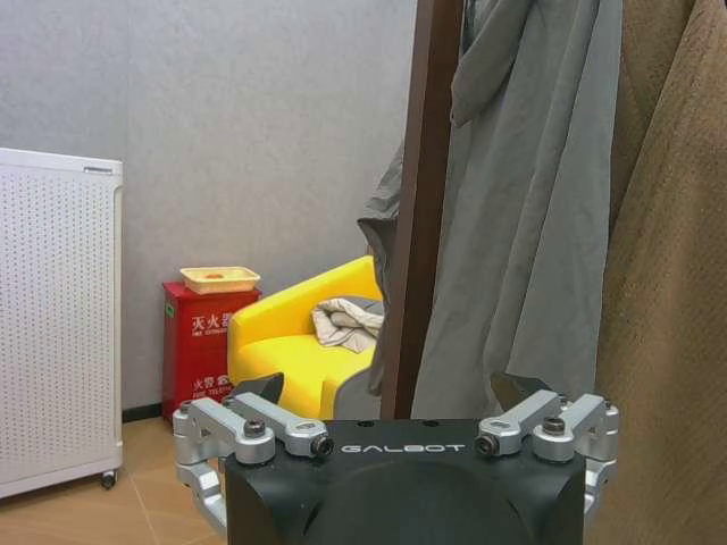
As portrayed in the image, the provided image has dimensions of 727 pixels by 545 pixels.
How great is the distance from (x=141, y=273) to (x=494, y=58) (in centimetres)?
175.9

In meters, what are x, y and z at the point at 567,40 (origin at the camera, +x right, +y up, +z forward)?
(0.154, 0.183, 0.341)

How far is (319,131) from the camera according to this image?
7.102 ft

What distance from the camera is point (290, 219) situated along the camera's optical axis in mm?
2158

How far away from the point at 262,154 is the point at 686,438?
1953 millimetres

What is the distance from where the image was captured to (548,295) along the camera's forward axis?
301mm

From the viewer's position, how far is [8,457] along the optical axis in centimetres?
131.3

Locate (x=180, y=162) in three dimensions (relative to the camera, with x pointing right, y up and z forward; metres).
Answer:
(-0.757, 0.471, 1.814)

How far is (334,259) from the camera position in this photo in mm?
2356

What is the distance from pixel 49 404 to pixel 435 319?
1409 mm

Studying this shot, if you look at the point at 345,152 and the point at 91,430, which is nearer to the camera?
the point at 91,430

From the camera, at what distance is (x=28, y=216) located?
123.5 centimetres

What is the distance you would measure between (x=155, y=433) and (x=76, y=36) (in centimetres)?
150.9

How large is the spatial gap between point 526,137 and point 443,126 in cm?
13.8

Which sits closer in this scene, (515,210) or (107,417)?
(515,210)

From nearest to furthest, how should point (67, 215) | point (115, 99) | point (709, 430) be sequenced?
point (709, 430) < point (67, 215) < point (115, 99)

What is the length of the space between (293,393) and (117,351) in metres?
0.579

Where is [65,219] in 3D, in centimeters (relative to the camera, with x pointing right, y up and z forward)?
(-87.5, 17.2, 129.1)

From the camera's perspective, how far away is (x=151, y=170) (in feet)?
5.763

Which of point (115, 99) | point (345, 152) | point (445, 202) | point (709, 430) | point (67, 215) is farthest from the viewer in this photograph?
point (345, 152)

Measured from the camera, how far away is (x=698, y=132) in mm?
312

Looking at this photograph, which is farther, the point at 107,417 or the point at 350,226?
the point at 350,226

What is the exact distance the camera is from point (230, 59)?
184.8cm
